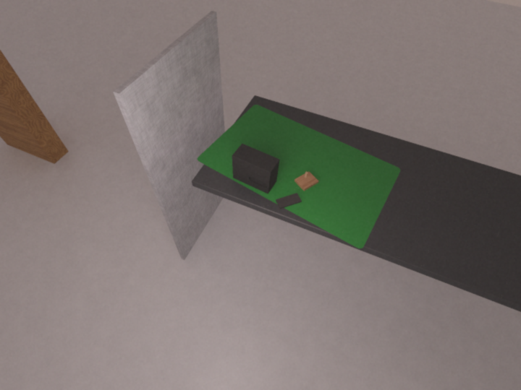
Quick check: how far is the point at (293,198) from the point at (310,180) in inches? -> 4 in
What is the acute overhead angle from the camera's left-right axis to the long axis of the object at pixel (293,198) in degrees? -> 22°
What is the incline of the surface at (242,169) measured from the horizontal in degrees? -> 90°
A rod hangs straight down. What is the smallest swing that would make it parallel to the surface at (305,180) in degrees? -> 89°
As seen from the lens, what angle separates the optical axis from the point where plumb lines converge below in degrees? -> 36°
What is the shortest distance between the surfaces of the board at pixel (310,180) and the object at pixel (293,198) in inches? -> 1 in
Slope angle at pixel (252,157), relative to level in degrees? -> 0°
